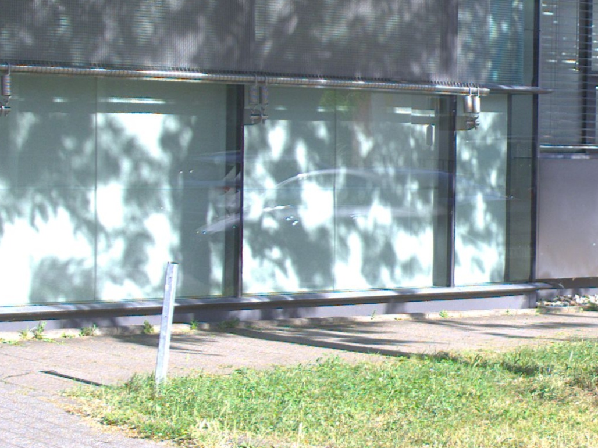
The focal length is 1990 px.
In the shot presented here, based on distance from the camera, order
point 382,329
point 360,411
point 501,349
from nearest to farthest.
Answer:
point 360,411 → point 501,349 → point 382,329

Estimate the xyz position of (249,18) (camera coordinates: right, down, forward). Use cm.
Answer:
(-36, -151, 1472)

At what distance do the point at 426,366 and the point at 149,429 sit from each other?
9.69ft

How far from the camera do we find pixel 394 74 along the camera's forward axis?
51.4 feet

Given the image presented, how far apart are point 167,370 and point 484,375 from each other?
199 centimetres

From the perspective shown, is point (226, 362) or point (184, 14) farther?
point (184, 14)

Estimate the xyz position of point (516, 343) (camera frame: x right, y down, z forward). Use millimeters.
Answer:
(1614, 878, 14755)

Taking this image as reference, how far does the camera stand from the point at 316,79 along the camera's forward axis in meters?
15.1

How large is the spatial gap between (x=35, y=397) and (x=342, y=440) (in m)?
2.15

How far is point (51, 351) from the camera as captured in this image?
43.5 ft

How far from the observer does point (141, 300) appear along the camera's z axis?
17.8m

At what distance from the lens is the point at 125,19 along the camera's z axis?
14052 millimetres

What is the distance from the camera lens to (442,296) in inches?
634

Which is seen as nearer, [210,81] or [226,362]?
[226,362]

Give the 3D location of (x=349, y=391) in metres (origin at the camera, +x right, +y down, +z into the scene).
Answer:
(0.29, 0.97, 11.62)

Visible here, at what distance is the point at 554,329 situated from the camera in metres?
15.6

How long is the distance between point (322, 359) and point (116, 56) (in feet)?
8.62

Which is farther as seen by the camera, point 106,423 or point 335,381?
point 335,381

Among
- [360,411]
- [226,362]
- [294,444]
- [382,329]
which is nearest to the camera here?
[294,444]

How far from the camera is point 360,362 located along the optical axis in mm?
13035

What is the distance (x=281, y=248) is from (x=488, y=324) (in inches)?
70.8

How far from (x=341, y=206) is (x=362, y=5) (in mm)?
1584

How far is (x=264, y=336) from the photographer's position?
570 inches
